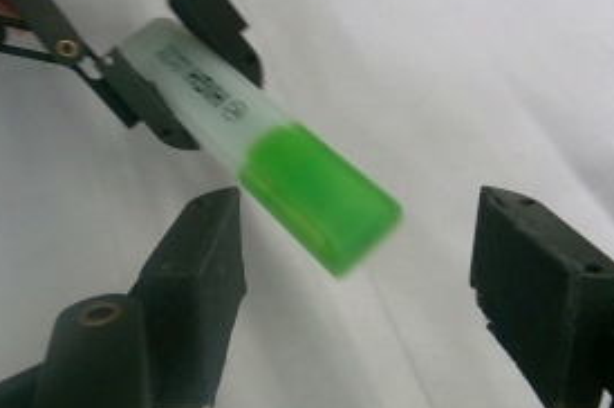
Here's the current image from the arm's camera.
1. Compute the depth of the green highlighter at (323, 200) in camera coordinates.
It's 12.3 centimeters away.
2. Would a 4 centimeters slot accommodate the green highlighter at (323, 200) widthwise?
Yep.
